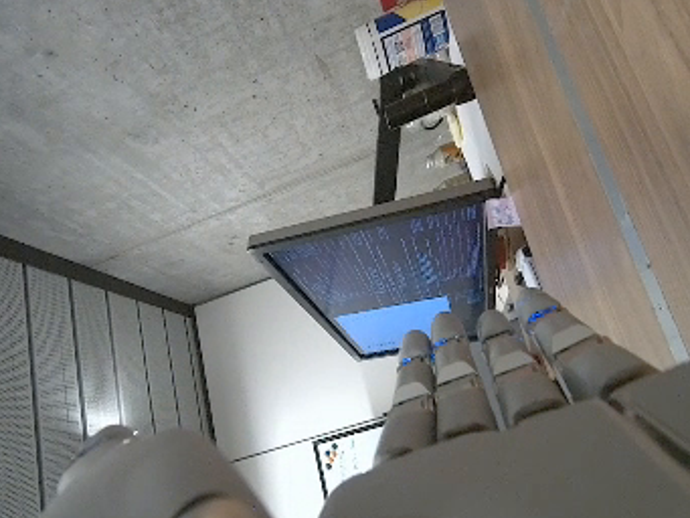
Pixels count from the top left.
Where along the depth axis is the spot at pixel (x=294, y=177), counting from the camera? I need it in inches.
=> 69.5
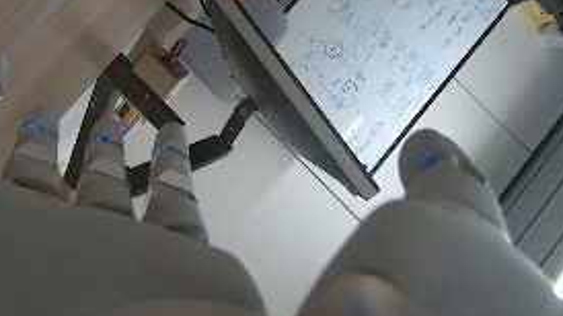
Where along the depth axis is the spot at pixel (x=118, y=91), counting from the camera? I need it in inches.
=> 24.7
